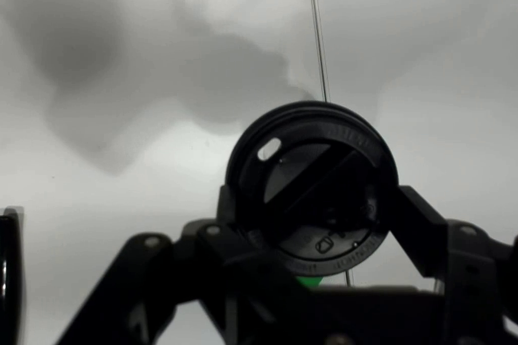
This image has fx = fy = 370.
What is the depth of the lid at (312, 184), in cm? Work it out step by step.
True span ~ 7.6 cm
Edges: (243, 133), (384, 237)
Apparent span = sqrt((384 - 243)**2 + (237 - 133)**2) = 175 px
Distance from the camera = focal length * true span / apparent span = 370 * 7.6 / 175 = 16.1 cm
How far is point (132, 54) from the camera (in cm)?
30.5
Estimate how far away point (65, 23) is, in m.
0.290
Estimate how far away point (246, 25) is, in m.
0.318
